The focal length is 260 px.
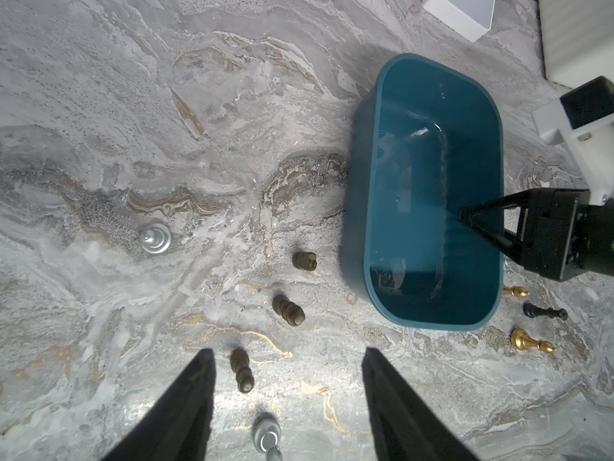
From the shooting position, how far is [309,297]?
26.8 cm

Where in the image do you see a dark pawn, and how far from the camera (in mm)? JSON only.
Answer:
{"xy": [241, 368], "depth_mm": 211}

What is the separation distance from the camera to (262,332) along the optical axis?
24.8 cm

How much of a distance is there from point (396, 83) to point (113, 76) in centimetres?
28.2

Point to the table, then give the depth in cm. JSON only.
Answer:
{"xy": [48, 120], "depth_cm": 19.5}

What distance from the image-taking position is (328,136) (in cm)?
28.6

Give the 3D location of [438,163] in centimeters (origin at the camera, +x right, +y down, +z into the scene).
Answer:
(16.5, -8.0, 33.5)

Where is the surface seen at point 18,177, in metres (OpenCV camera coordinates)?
(-0.227, -0.039, 0.186)

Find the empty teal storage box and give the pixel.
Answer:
(356,240)

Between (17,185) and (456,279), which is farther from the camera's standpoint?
(456,279)

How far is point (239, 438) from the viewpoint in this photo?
237 mm

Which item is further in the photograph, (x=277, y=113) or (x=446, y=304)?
(x=446, y=304)

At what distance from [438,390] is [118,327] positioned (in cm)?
34.0

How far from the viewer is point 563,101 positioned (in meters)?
0.23

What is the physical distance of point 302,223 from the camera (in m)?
0.27

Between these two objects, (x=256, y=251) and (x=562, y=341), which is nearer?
(x=256, y=251)

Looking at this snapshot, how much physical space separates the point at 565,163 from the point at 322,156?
1.382ft

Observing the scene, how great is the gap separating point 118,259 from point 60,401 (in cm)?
10.5

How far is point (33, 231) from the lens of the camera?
0.19 meters

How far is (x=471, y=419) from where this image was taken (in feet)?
1.08
